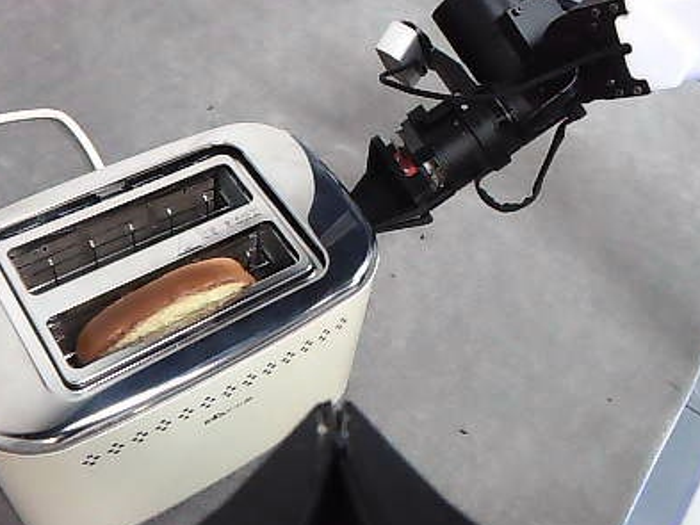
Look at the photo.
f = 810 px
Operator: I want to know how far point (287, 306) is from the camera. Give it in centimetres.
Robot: approx. 44.3 cm
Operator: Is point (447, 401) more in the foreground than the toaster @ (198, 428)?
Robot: no
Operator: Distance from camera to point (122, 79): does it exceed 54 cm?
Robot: yes
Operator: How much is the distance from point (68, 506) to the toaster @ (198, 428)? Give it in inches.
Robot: approx. 3.2 in
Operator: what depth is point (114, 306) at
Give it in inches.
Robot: approx. 16.8 in
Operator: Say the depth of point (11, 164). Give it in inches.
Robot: approx. 27.9 in
